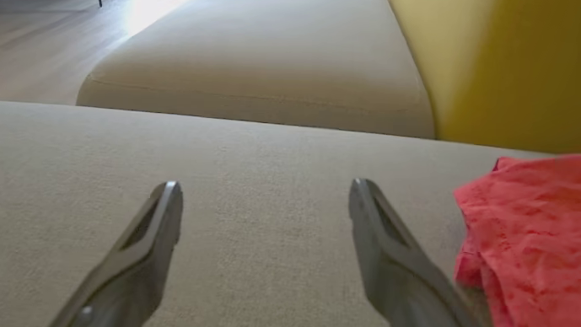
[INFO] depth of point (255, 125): 0.429 m
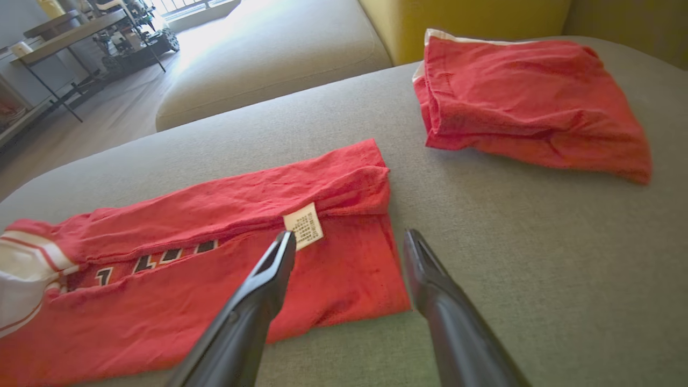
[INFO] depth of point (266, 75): 0.556 m
